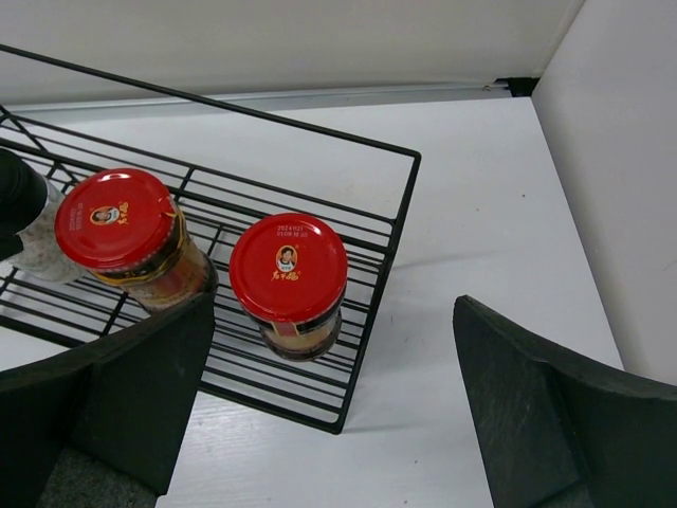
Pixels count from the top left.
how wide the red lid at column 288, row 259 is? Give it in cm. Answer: 6.4 centimeters
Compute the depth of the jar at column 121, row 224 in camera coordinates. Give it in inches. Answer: 9.2 inches
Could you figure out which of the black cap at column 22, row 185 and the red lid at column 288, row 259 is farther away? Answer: the black cap
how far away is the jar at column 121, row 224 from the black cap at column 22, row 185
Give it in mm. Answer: 108 millimeters
